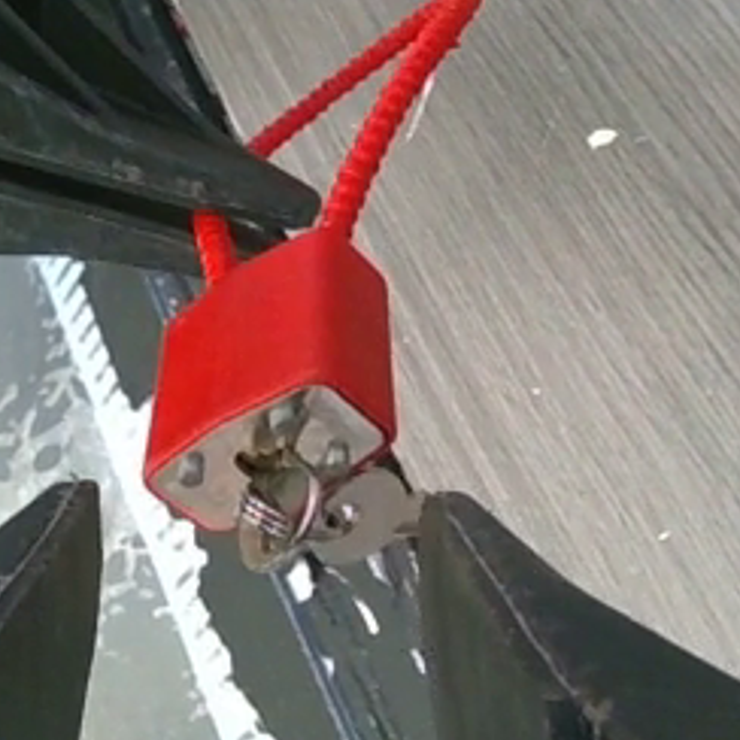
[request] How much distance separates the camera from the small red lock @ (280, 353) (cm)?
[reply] 15.0 cm
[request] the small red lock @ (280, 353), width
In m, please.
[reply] 0.036 m
